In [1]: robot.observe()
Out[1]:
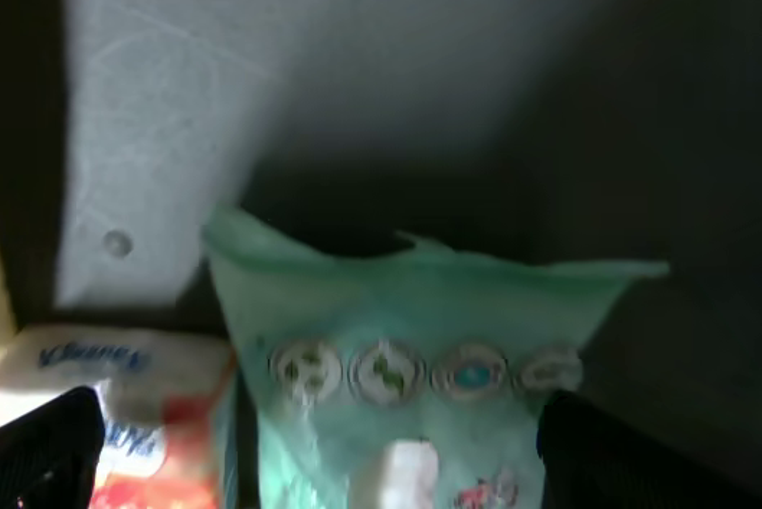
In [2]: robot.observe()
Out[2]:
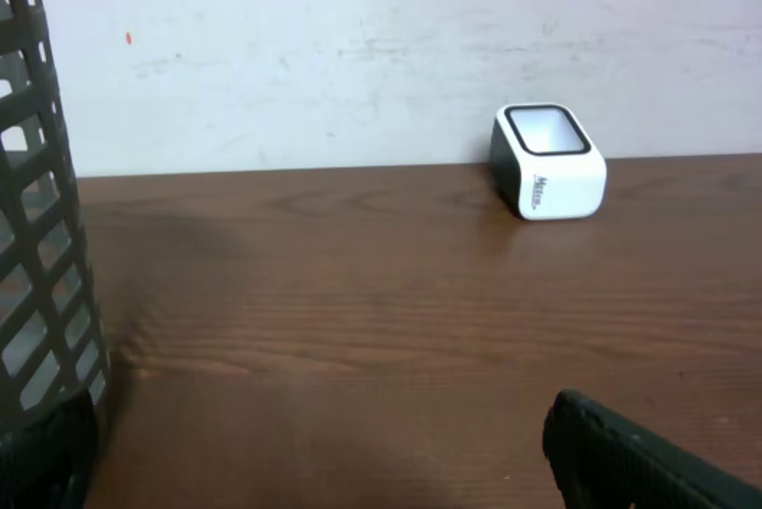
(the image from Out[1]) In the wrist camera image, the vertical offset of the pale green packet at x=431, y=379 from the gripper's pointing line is 1 cm up.
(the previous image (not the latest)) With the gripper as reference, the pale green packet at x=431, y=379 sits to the right.
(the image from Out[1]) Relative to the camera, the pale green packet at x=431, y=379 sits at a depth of 9 cm.
